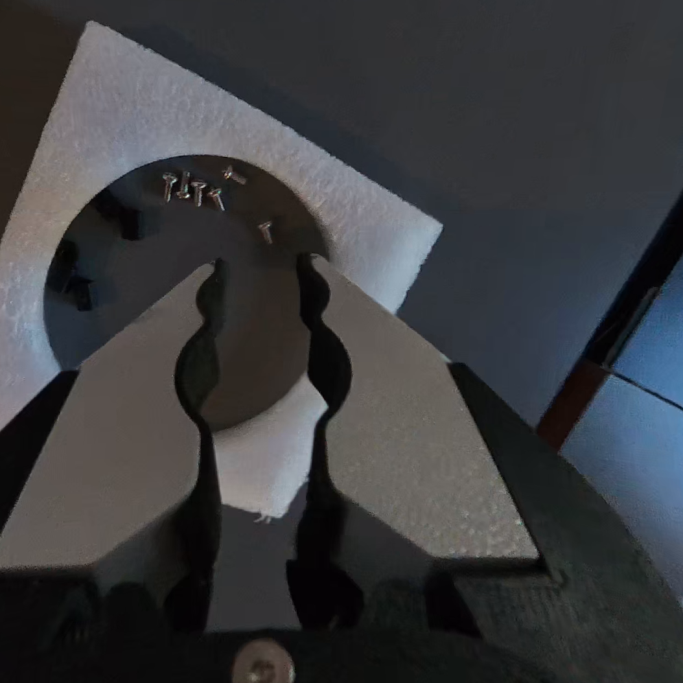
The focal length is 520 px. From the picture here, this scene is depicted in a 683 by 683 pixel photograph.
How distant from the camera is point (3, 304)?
128mm

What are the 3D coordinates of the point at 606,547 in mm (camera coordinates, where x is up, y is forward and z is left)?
(-25, 72, -32)

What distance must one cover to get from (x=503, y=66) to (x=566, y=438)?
6.38 inches

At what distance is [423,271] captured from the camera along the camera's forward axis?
0.192m

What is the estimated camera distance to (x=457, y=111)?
17.4cm

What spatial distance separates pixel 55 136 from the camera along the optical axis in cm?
11.9

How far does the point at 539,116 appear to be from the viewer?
18.7 cm

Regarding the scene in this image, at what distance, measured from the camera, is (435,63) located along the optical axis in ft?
0.542

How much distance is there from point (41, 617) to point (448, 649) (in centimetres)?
4.4

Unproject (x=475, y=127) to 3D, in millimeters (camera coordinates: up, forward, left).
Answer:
(73, 180, -44)

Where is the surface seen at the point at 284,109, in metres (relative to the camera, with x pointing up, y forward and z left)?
(0.070, 0.151, 0.018)

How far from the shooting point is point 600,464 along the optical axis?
0.271m

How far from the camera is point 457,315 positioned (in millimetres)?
205

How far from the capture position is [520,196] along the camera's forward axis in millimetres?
196
